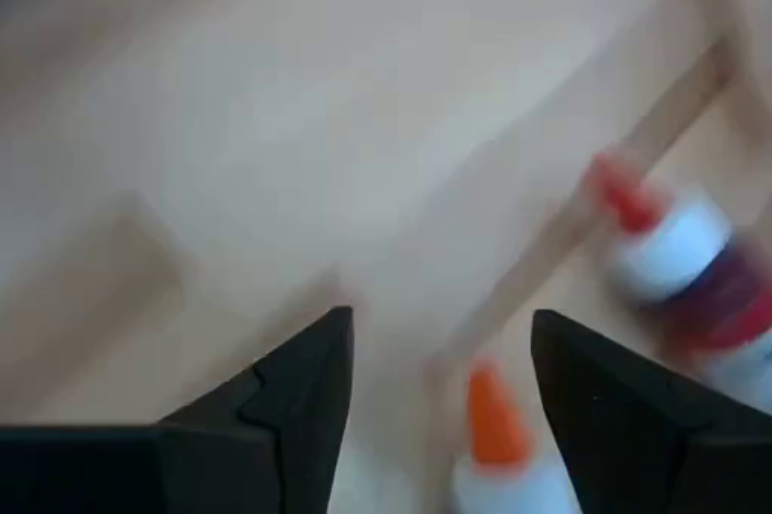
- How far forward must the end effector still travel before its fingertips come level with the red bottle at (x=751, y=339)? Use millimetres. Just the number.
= 20
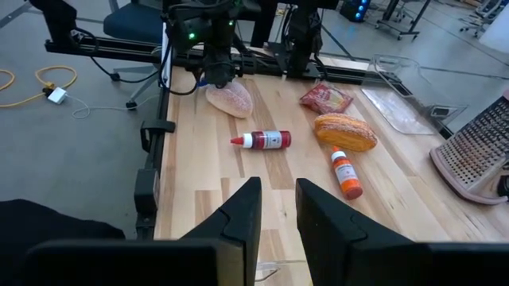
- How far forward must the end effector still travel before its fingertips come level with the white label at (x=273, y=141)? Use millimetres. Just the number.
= 376
